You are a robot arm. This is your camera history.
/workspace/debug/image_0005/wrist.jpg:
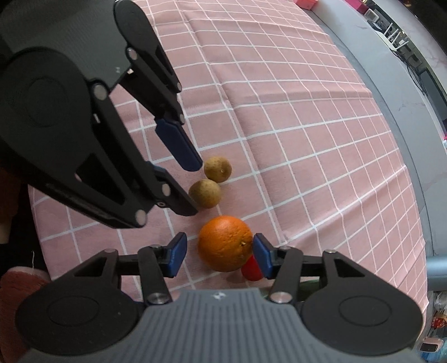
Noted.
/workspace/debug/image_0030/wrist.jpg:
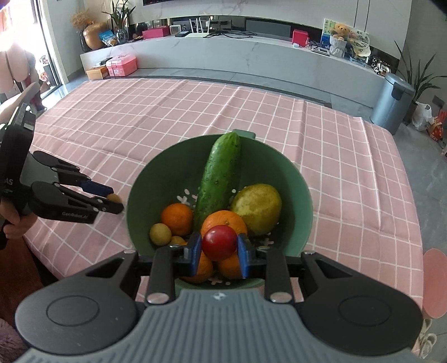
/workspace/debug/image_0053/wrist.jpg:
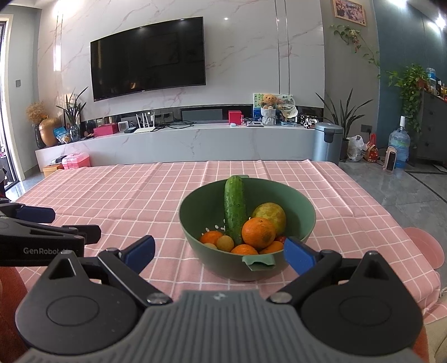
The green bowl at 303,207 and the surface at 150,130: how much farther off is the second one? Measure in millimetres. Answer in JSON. {"estimate_mm": 1491}
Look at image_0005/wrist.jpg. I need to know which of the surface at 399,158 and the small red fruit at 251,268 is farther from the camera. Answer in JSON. {"estimate": "surface at 399,158"}
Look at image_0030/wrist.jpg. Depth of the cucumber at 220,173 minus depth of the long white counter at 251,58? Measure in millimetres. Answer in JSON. {"estimate_mm": -1169}
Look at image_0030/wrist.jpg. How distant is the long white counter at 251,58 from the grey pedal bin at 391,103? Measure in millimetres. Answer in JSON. {"estimate_mm": 1092}
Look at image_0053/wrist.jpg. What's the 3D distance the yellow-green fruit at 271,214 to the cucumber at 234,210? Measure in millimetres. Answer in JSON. {"estimate_mm": 55}
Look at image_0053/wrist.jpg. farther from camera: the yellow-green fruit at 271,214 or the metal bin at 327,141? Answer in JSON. {"estimate": "metal bin"}
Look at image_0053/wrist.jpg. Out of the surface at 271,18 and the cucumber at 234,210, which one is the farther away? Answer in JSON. {"estimate": "surface at 271,18"}
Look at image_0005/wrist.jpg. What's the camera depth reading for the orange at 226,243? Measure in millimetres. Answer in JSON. {"estimate_mm": 146}
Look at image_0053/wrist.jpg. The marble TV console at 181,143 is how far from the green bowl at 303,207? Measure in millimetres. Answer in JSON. {"estimate_mm": 1633}
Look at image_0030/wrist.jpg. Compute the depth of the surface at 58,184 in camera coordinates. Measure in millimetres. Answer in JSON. {"estimate_mm": 186}
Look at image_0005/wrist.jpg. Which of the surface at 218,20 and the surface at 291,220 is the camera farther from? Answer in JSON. {"estimate": "surface at 218,20"}
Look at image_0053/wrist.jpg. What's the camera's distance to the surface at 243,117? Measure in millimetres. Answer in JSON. {"estimate_mm": 1928}
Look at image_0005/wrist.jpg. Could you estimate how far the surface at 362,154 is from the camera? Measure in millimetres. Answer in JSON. {"estimate_mm": 261}
